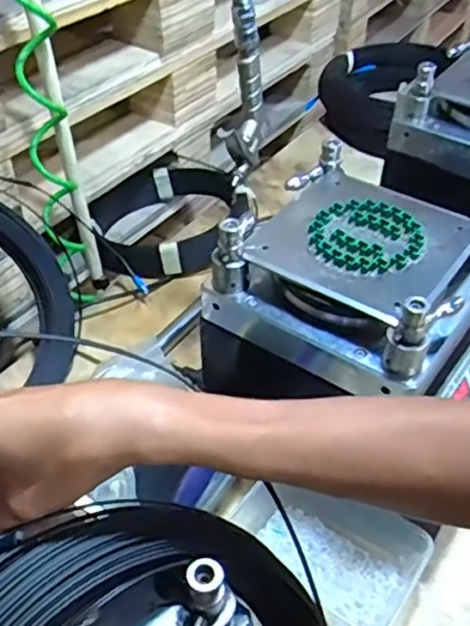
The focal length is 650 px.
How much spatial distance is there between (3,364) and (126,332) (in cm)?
19.8

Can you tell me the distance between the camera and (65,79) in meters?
0.927

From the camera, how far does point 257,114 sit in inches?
26.43

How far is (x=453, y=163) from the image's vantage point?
0.826 m

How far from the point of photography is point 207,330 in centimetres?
63.8

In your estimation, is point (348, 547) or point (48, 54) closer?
point (348, 547)

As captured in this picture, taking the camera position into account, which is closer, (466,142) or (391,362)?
(391,362)

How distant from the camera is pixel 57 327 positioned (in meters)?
0.810

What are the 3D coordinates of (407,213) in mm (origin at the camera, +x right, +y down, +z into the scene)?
(158, -90, 607)

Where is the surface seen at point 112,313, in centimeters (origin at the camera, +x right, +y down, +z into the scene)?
(-17.3, 0.3, 92.3)

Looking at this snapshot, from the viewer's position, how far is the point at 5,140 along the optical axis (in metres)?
0.829

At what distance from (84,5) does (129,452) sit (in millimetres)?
733

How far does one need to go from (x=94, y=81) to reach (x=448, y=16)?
1530mm

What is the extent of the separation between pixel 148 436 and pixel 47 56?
594 mm

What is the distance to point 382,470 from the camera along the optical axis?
0.345 metres

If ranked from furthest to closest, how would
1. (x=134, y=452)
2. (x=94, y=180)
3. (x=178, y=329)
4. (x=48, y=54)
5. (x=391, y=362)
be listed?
(x=94, y=180), (x=178, y=329), (x=48, y=54), (x=391, y=362), (x=134, y=452)

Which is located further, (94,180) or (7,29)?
(94,180)

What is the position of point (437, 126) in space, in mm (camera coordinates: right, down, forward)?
(247, -225, 815)

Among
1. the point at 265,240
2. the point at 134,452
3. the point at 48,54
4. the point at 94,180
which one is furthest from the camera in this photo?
the point at 94,180

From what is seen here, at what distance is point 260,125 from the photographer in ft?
2.247

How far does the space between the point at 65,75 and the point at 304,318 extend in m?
0.574

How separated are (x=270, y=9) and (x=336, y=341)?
894mm

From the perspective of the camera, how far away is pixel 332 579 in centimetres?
62.5
